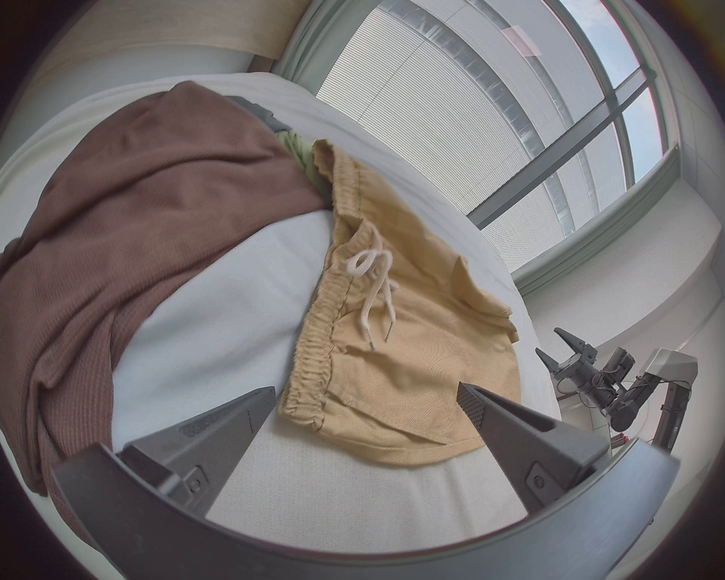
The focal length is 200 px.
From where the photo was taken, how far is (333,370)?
0.134 m

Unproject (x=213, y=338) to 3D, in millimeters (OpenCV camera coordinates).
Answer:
(-79, 25, 88)

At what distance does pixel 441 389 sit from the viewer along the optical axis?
0.205 meters

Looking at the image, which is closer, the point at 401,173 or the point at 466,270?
the point at 466,270

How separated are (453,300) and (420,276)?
0.251ft

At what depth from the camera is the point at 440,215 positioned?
2.026 ft

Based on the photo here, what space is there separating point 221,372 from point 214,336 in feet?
0.067

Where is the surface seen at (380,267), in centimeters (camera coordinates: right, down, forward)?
(1.8, -2.3, 18.4)

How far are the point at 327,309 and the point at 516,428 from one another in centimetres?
13.2

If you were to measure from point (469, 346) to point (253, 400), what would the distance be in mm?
319

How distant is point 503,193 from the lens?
44.19 inches

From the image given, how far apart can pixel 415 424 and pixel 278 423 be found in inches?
4.91

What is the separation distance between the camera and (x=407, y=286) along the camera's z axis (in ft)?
0.791

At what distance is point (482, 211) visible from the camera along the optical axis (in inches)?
48.99

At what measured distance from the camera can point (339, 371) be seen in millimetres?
136

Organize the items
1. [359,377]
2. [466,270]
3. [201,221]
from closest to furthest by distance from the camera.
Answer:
[201,221], [359,377], [466,270]

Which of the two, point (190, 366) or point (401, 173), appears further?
point (401, 173)

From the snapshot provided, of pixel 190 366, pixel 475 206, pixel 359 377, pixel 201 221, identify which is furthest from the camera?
pixel 475 206

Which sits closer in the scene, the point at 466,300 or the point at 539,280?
the point at 466,300

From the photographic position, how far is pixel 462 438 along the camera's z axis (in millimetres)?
185

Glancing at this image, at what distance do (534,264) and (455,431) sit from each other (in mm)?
1932

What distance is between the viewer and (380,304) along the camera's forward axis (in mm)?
197

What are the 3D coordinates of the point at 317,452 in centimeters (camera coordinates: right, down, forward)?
(-3.0, 11.0, 10.8)
